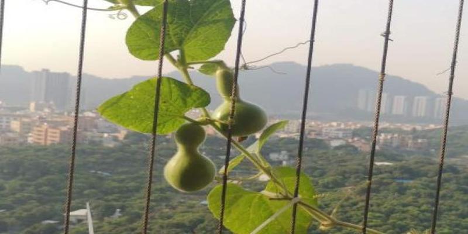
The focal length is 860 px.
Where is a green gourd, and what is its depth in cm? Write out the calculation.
Pixel: (189, 161)
Opposite edges: (189, 191), (190, 123)
Size in the image = sqrt((190 - 189)^2 + (191 - 123)^2) = 68 px
Actual size ≈ 9.7 cm
Distance = focal length * actual size / size in the image = 860 * 9.7 / 68 = 122.7 cm
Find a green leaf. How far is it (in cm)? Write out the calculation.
Pixel: (143, 105)
Opposite edges: (101, 114), (209, 96)
Size in the image = sqrt((209 - 101)^2 + (114 - 96)^2) = 109 px
Actual size ≈ 15.7 cm
Distance = focal length * actual size / size in the image = 860 * 15.7 / 109 = 123.9 cm
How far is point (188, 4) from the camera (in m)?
1.23
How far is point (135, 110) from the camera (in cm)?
123.8
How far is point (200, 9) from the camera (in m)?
1.23
